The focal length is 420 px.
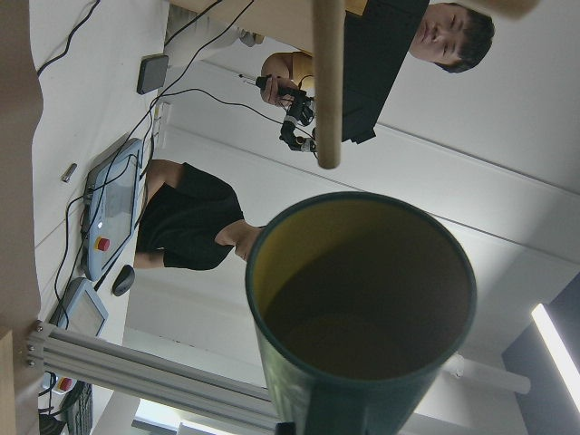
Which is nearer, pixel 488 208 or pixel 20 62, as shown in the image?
pixel 20 62

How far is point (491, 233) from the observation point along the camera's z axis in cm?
268.1

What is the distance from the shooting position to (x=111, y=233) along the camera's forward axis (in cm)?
100.6

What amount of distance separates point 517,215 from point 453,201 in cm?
41.2

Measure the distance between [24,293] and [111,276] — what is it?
29.07 inches

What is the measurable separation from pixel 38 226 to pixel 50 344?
0.25 m

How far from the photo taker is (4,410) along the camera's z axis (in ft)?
1.72

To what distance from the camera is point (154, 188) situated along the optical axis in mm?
1611

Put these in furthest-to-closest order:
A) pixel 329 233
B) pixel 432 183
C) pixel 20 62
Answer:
pixel 432 183, pixel 20 62, pixel 329 233

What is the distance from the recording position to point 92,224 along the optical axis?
0.87 meters

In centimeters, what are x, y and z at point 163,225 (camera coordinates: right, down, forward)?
(-51.3, 2.1, 170.6)

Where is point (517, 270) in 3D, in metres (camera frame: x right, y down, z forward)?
(1.513, 0.336, 2.802)

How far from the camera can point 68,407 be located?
1.12 metres

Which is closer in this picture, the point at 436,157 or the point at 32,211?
the point at 32,211

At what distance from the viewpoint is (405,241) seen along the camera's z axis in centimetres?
16.1

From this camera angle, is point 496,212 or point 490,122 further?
point 496,212

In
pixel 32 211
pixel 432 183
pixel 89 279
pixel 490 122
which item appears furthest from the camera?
pixel 432 183

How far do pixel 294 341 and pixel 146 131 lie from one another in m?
1.04

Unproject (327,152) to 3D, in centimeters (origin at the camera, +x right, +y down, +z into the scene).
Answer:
(1.4, -2.6, 16.3)

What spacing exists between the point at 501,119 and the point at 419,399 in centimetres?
253.1

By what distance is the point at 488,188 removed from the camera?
8.312ft

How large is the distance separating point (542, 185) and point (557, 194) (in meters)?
0.12

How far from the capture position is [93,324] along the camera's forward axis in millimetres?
1088
